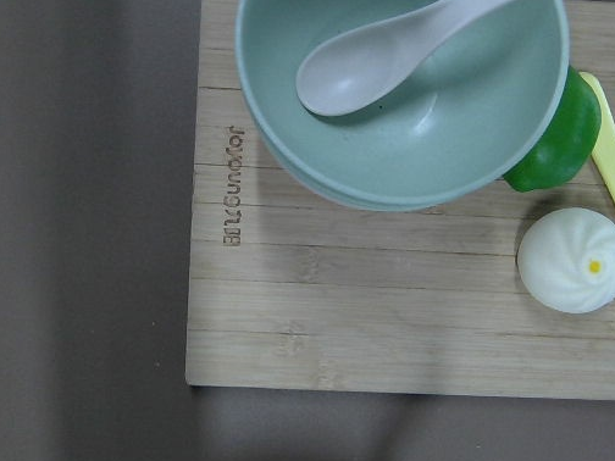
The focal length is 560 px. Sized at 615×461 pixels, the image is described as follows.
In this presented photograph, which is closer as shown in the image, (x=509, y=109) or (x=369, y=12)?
(x=509, y=109)

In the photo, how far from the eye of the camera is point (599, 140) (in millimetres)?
330

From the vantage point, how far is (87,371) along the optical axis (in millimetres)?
351

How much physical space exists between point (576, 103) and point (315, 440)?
247 mm

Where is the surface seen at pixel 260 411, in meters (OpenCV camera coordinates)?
(-0.029, 0.113, 0.355)

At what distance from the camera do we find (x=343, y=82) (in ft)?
0.86

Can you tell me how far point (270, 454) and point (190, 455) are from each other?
49 millimetres

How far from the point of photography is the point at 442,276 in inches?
13.24

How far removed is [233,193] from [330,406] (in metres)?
0.15

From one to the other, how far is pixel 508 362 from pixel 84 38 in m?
0.32

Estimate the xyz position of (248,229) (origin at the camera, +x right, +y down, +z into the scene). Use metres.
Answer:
(-0.035, 0.000, 0.332)

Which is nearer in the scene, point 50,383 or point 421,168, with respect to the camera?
point 421,168

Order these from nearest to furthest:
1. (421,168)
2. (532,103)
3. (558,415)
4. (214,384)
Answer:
1. (532,103)
2. (421,168)
3. (214,384)
4. (558,415)

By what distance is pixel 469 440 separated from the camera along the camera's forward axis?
35.9 centimetres

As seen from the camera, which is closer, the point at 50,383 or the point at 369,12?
the point at 369,12

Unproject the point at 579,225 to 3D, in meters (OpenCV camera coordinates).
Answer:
(0.149, -0.003, 0.310)

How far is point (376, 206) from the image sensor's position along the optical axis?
0.759 feet

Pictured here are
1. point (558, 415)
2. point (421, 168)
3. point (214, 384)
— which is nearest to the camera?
point (421, 168)

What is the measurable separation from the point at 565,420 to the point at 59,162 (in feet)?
1.16

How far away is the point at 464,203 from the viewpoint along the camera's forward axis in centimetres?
33.4

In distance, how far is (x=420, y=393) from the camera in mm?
341

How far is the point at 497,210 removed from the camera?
1.098ft

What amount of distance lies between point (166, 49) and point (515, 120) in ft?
0.69
